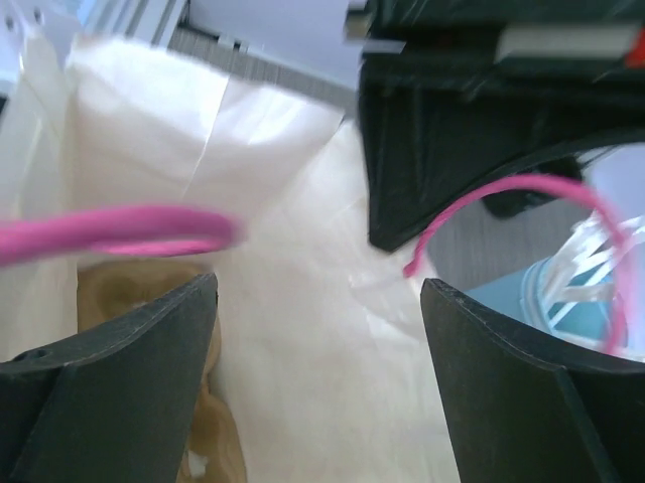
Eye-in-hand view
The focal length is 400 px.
Tell me the distance between the camera and the point at x=92, y=399. I need it in m. Answer in JSON.
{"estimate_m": 0.07}
Determine whether the point at x=345, y=54 is positioned at a distance of less than 0.4 m from the camera. Answer in JSON.
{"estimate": false}
Which object lies further away from the lens, the point at x=605, y=290 or the point at x=165, y=386? Answer in JSON.
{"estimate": "point at x=605, y=290"}
What depth would a depth sensor at the camera report for the point at x=497, y=221 (m)? Answer in JSON.
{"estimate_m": 0.56}
What depth would a depth sensor at the camera report for the point at x=162, y=421 (m)? Answer in JSON.
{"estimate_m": 0.10}
Work out how far the point at x=360, y=248 is from the point at x=345, y=54. I need it in m. Answer in JSON.
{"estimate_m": 0.46}
What depth would a depth sensor at the camera report for the point at x=360, y=248 (m)? Answer in JSON.
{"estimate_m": 0.21}
how far apart the point at x=92, y=399 and the point at x=165, y=386
I need it in m. Answer in JSON.
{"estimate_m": 0.03}
